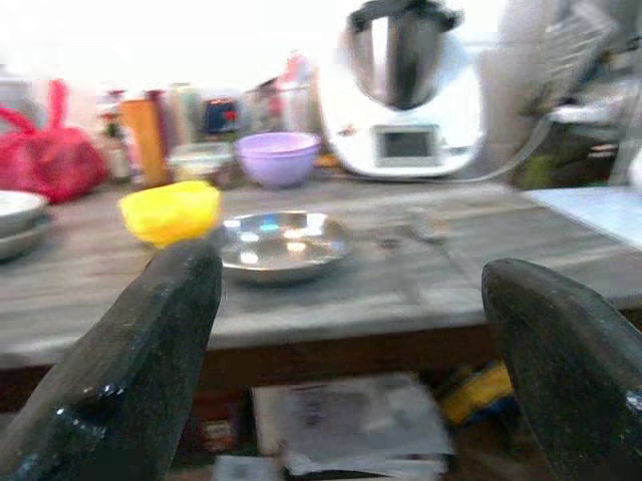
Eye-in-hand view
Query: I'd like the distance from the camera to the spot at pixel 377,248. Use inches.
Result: The depth is 18.6 inches.
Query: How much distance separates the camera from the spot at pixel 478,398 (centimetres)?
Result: It's 88.1 centimetres away.
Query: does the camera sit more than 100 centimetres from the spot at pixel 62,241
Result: Nope.
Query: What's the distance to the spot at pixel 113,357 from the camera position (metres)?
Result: Estimated at 0.059 metres.
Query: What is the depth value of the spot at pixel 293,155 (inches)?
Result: Close to 27.0 inches.
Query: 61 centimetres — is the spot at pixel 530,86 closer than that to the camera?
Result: Nope.
